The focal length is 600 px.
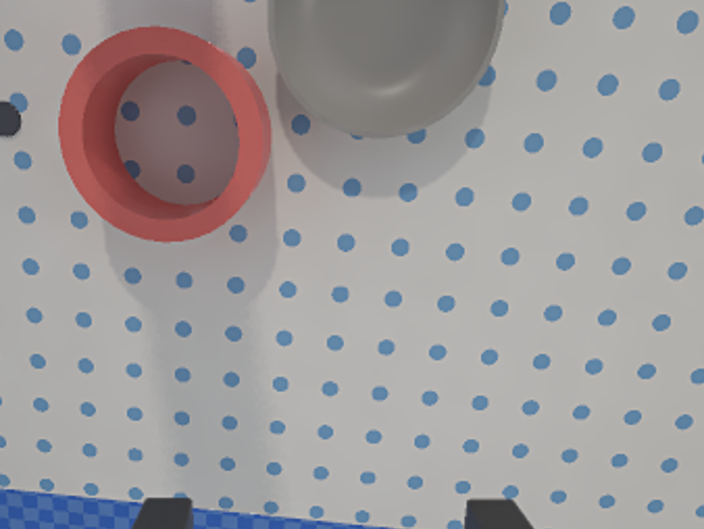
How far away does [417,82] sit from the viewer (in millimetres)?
326

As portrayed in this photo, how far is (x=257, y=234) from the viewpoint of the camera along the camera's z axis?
0.347 metres

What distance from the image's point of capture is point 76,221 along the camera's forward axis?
0.340 metres

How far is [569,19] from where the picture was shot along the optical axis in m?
0.330

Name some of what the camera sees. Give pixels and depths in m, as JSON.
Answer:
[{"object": "bowl", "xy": [386, 7], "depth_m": 0.319}, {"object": "coin", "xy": [3, 117], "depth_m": 0.322}]

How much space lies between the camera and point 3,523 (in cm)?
111.7
